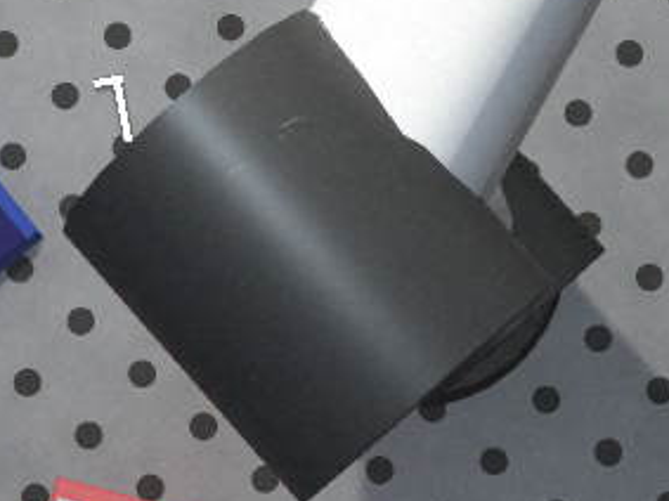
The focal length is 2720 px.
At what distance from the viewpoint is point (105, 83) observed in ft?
4.289

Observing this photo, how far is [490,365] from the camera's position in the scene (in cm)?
126.5

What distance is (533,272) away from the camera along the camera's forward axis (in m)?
0.833

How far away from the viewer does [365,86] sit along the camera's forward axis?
838 mm

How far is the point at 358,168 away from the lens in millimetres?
815

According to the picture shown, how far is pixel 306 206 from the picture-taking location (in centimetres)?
80.7

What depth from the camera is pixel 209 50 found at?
131.5 centimetres
